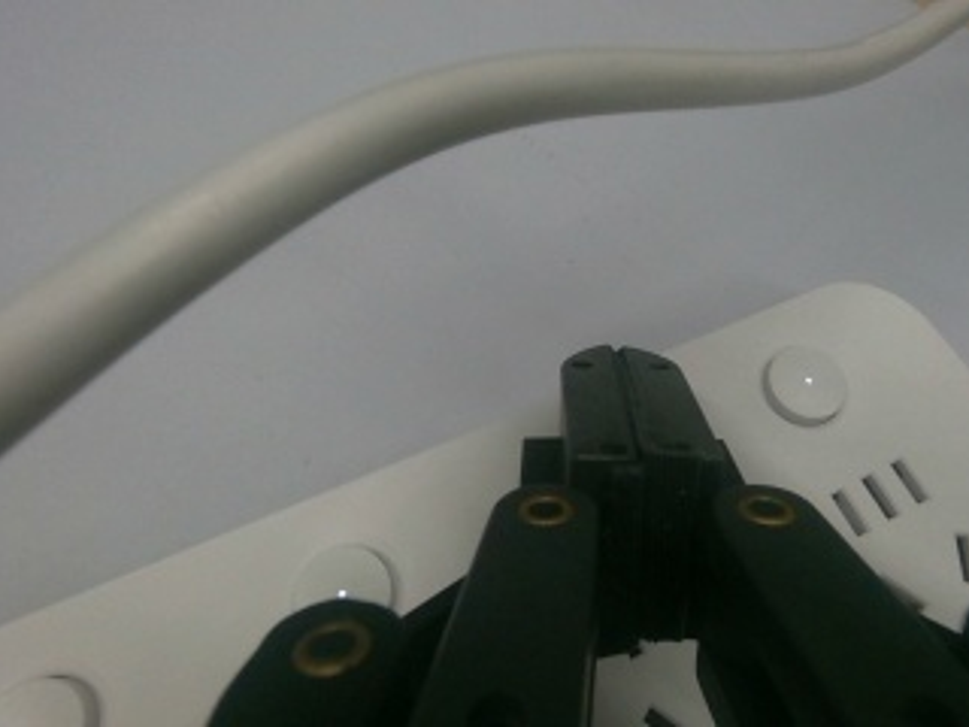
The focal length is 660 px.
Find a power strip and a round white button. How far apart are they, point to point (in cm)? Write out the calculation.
Power strip: at (855, 416), depth ≈ 11.8 cm
Round white button: at (806, 389), depth ≈ 11.8 cm
Gap in the image plane ≈ 1.0 cm
Depth gap = 11.8 - 11.8 = 0.0 cm
Straight-line distance = √(gap in the image plane² + depth gap²) = √(1.0² + 0.0²) = 1.0 cm
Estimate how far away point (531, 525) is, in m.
0.068
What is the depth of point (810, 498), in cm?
11.1
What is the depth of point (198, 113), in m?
0.183
